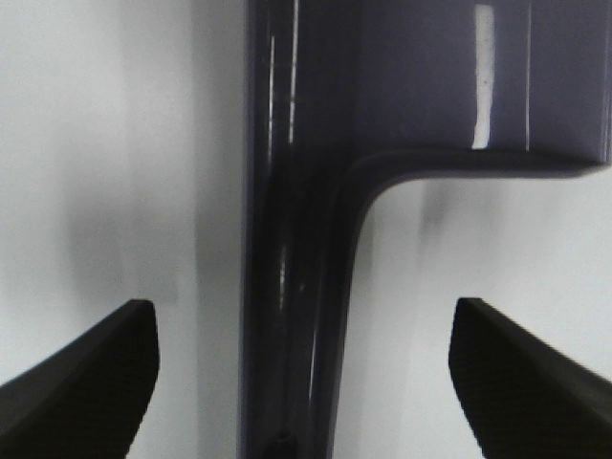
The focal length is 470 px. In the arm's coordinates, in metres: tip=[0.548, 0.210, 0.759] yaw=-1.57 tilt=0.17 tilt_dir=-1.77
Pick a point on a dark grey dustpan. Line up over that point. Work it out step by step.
Dark grey dustpan: at (377, 95)
Spot straight below the gripper: (286, 271)
Gap right in the image ~ 0.027 m
Gap up in the image ~ 0.054 m
Image right, in the arm's axes = (cos(yaw), sin(yaw)) = (cos(-1.57), sin(-1.57)) = (0.001, -1.000)
Image up, in the arm's axes = (-sin(yaw), cos(yaw)) = (1.000, 0.001)
Move = gap right * image right + gap up * image up = 0.027 * (0.001, -1.000) + 0.054 * (1.000, 0.001) = (0.054, -0.027) m
Target = tip + move = (0.548, 0.210) + (0.054, -0.027) = (0.602, 0.183) m
Length of the move = sqrt(0.054**2 + (-0.027)**2) = 0.060 m
Already lined up (within 0.02 m)? 0.060 >= 0.02, so no
